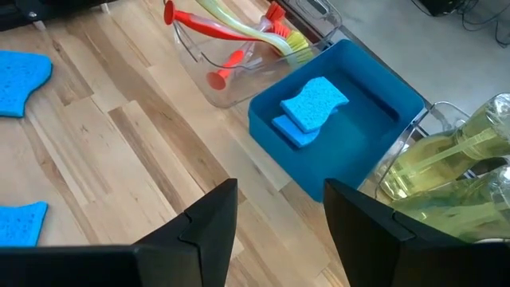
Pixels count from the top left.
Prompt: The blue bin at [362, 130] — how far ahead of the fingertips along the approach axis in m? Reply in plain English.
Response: Close to 0.346m.

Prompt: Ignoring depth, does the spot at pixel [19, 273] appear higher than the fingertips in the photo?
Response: No.

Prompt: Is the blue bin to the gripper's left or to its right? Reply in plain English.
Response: For the blue bin, it's right.

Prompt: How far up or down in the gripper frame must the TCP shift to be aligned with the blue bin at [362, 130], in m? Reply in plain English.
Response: It's 0.085m down in the gripper's frame.

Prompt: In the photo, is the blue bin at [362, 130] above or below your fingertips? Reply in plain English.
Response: In the photo, the blue bin at [362, 130] is above the fingertips.

